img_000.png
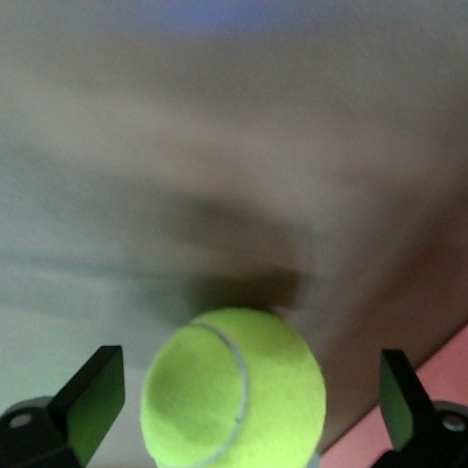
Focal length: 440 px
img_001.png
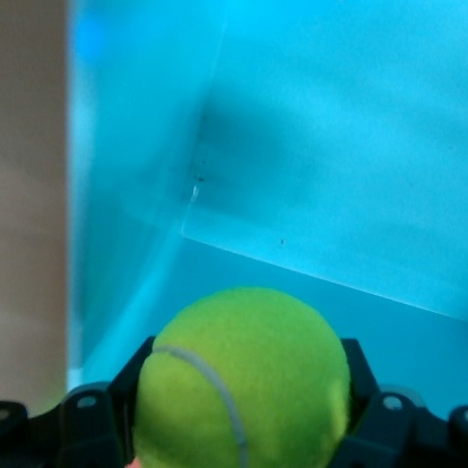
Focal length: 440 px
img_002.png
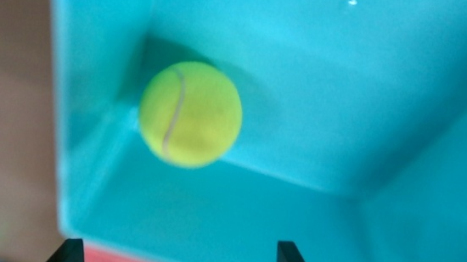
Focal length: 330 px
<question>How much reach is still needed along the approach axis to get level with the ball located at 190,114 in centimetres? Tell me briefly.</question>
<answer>Around 6.8 cm forward.</answer>
